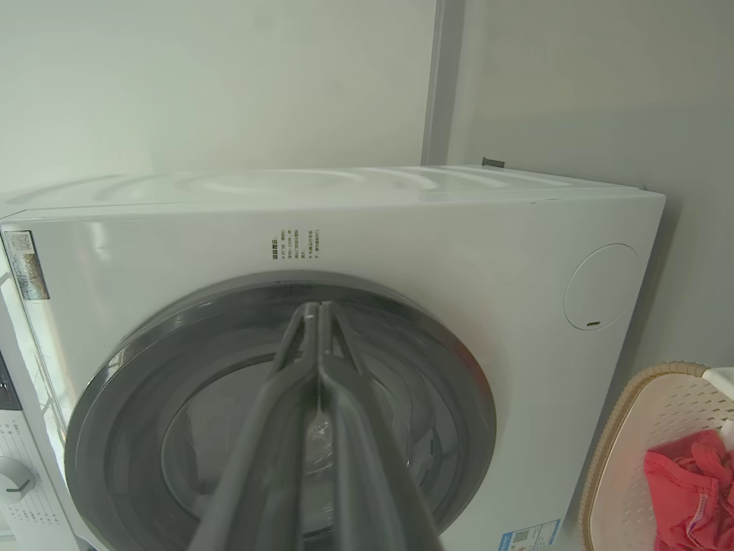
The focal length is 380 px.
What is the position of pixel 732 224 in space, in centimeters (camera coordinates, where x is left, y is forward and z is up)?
(-39.9, 43.0, 5.5)

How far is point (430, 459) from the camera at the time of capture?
473 millimetres

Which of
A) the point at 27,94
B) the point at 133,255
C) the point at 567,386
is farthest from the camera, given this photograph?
the point at 27,94

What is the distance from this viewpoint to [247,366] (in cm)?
42.0

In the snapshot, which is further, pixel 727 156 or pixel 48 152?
pixel 48 152

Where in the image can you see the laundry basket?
[674,414]

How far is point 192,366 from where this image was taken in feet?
1.275

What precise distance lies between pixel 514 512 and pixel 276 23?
3.514 feet

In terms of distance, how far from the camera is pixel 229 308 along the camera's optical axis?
366 millimetres

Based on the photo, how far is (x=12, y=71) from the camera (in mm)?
726

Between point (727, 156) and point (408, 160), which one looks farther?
point (408, 160)

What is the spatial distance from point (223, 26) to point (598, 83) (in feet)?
2.425

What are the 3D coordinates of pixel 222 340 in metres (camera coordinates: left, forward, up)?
(0.154, 0.383, -0.068)

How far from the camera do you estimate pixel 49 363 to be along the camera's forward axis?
0.369 metres

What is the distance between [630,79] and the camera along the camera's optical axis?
0.551m

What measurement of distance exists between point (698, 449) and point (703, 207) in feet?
0.894

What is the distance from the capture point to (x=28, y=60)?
72.9cm

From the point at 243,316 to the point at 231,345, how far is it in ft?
0.138
